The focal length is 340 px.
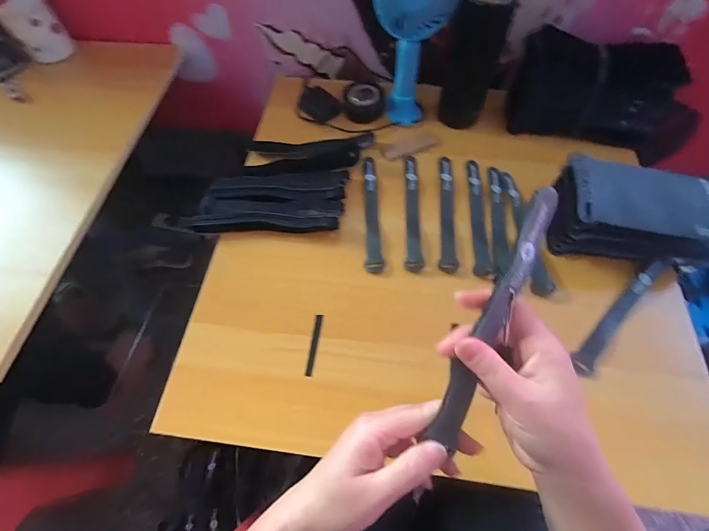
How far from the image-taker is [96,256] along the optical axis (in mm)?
727

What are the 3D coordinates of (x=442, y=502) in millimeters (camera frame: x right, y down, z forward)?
(106, 287, 414)

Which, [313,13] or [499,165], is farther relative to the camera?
[313,13]

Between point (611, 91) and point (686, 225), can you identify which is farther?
point (611, 91)

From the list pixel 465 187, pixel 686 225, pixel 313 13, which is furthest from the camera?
pixel 313 13

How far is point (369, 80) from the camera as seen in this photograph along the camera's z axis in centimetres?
68.3

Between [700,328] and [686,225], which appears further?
[700,328]

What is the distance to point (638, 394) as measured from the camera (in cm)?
47.7

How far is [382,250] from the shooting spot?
46.5 cm

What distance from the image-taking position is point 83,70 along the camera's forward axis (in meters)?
0.76

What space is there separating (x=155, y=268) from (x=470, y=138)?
770 millimetres

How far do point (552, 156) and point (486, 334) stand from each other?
0.42 metres

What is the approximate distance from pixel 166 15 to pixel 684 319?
1080 mm

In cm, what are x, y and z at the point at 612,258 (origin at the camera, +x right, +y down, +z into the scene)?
(33.4, -0.8, 44.5)

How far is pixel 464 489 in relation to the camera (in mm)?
410

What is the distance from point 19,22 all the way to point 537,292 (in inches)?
40.07

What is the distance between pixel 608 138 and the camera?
553 millimetres

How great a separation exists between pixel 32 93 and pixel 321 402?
94.9cm

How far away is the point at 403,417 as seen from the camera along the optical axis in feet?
0.78

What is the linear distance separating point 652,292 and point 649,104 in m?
0.31

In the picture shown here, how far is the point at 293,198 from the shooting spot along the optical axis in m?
0.49

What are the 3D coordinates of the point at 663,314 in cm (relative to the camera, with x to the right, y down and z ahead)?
(39.4, 6.3, 43.8)

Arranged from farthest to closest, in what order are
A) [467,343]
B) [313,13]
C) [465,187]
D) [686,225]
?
[313,13] > [465,187] > [686,225] > [467,343]
